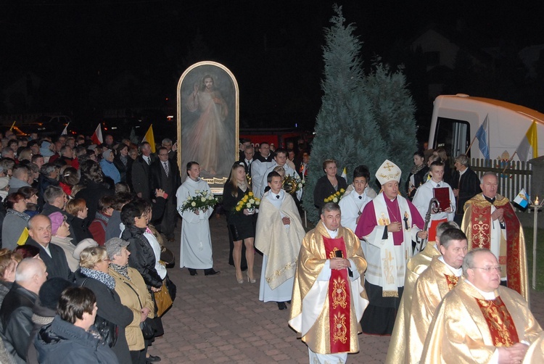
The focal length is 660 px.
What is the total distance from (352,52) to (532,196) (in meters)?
6.14

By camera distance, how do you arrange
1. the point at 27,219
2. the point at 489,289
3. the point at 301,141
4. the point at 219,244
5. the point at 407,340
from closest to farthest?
the point at 489,289, the point at 407,340, the point at 27,219, the point at 219,244, the point at 301,141

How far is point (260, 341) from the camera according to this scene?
8188 millimetres

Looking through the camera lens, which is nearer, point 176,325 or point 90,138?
point 176,325

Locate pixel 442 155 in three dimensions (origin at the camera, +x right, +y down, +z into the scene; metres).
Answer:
(3.32, -0.51, 12.73)

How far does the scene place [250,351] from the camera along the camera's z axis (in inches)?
310

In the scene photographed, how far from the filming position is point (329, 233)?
23.9 ft

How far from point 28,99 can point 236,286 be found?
54663 mm

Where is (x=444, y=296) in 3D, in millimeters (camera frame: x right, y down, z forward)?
(1418, 941, 5395)

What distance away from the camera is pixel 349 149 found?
1235cm

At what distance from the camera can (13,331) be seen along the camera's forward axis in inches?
203

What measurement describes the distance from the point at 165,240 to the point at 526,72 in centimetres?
3705

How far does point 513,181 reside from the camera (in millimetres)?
15898

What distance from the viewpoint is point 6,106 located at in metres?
57.6

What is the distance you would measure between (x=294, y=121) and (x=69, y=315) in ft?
94.0

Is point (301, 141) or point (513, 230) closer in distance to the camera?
point (513, 230)

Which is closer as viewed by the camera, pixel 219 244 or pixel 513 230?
pixel 513 230

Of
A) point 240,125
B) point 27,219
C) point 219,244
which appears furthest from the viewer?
point 240,125

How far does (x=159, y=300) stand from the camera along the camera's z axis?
23.0ft

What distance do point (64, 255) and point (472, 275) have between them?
4.17m

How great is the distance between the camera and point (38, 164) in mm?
12406

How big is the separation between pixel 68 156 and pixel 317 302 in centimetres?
849

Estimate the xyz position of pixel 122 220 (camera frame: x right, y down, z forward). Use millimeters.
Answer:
(-1564, 398, 6840)
